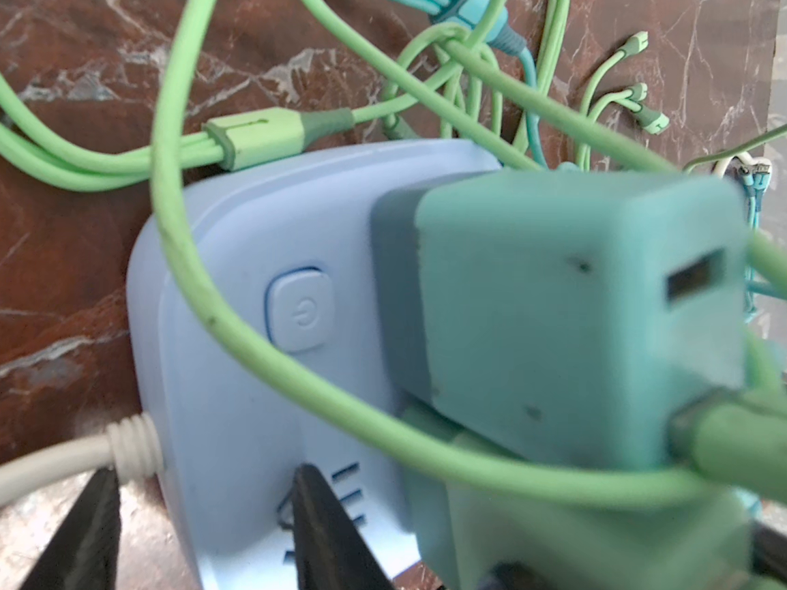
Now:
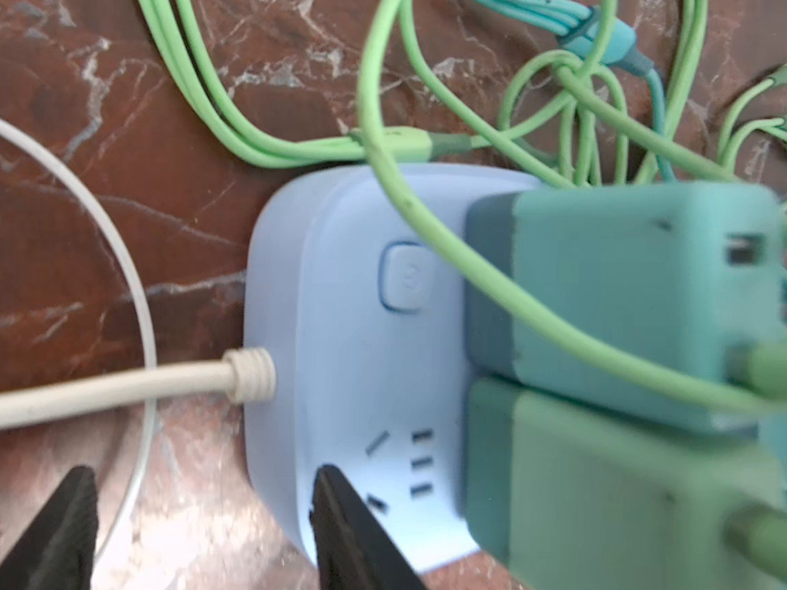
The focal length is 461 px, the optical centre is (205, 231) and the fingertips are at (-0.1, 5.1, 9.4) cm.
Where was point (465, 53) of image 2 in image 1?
[325, 42]
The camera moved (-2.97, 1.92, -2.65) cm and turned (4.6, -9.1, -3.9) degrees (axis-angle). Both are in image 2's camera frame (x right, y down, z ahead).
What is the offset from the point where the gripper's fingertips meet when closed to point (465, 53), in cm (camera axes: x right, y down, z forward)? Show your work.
Match in image 1: (325, 42)
Lens distortion: small
With the camera's turn undone = (325, 42) rotated by (-4.6, 9.1, 3.9) degrees = (414, 86)
Parallax in x = 414 - 465 = -51 px
Pixels from centre = 414 - 205 = 209 px
Depth = (focal length · move right - pixels from centre · move ahead) / parallax = (461 · (-2.97) - 209 · (-2.65)) / (-51) = (-1369.17 - (-553.85)) / (-51) = -815.32 / (-51) = 16.0 cm
Right of the camera ≈ 9.1 cm
Down from the camera ≈ -5.8 cm
From the fingertips = (right, down, depth) - fingertips = (9.1, -5.8, 16.0) - (-0.1, 5.1, 9.4) = (9.2, -10.9, 6.6) cm
Between the fingers? no
